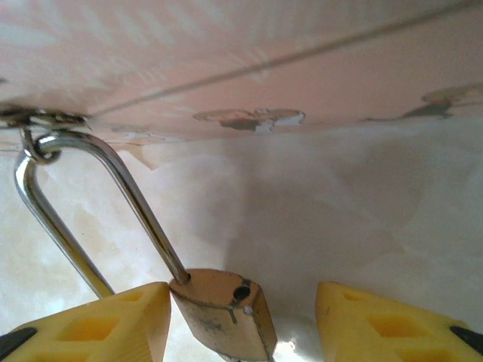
**Question:** The hasp at (38, 118) sideways from the fingers: how far?
1: right 4.1 cm 2: left 4.1 cm
**Answer:** 2

**Question:** Give the depth of the hasp at (38, 118) relative to the camera.
1: 18.9 cm 2: 10.5 cm 3: 5.9 cm 4: 33.7 cm
**Answer:** 3

**Question:** Up or down, going by the wrist camera, to point the end effector at the hasp at (38, 118)?
1: down 2: up
**Answer:** 2

